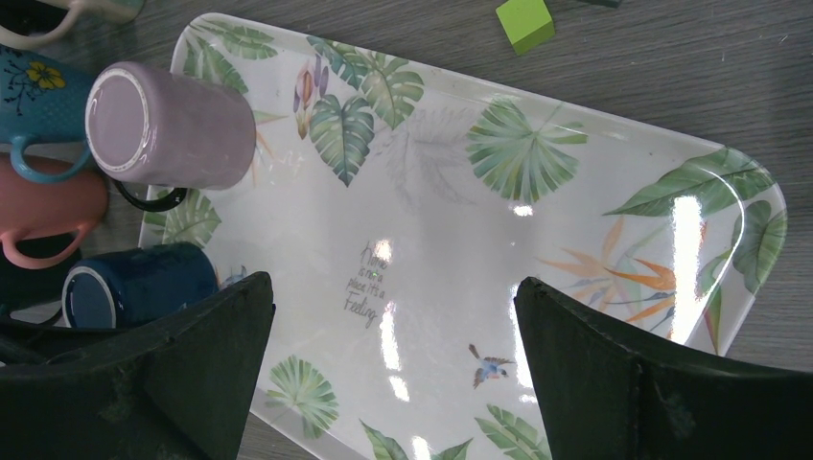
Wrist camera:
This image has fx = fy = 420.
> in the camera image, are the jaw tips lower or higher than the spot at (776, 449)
higher
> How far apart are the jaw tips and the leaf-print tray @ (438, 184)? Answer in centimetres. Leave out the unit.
14.8
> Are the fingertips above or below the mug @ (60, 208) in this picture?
below
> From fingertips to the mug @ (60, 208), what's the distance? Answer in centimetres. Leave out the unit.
40.1
